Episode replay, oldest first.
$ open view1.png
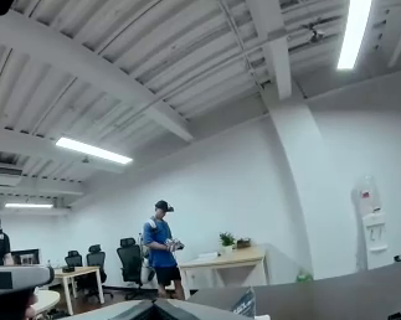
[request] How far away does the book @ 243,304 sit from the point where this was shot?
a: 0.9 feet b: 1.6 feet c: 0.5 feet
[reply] b
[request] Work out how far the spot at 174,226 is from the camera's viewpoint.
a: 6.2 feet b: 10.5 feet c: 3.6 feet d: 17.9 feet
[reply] b
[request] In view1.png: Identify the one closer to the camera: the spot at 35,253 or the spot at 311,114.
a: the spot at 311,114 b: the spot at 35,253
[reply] a
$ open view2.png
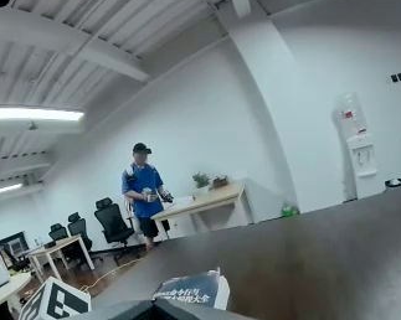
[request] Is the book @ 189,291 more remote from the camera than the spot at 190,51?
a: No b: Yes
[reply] a
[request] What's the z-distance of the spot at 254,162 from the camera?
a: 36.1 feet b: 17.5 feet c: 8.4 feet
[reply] c
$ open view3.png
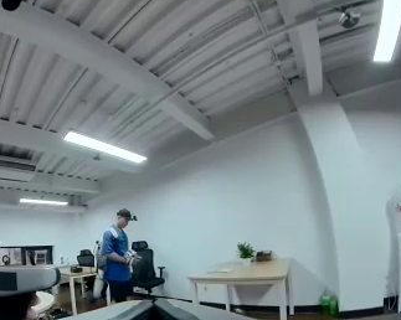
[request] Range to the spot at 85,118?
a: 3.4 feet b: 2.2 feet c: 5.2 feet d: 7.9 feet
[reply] d
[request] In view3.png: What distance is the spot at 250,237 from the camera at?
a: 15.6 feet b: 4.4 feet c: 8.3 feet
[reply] c
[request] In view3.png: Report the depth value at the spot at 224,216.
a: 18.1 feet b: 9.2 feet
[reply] b
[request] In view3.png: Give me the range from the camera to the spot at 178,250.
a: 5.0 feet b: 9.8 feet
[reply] b
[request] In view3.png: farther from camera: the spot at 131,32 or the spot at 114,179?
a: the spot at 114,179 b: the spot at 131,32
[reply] a
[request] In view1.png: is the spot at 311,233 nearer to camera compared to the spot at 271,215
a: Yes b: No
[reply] a
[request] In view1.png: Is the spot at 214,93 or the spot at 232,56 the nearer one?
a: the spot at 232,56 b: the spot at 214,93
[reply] a
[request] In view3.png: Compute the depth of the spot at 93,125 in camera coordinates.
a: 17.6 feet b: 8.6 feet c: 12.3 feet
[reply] b
